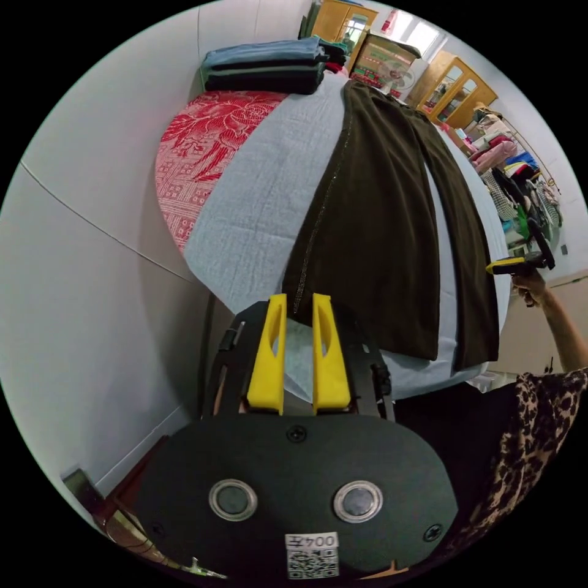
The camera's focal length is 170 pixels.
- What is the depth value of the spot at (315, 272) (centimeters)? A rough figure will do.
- 22cm
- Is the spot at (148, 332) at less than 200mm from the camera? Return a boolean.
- false
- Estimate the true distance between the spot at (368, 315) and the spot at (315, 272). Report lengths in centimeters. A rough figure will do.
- 9cm
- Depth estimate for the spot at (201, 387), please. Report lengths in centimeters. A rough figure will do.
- 86cm
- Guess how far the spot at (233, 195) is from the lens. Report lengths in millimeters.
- 218mm
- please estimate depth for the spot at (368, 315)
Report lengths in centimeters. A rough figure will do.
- 22cm
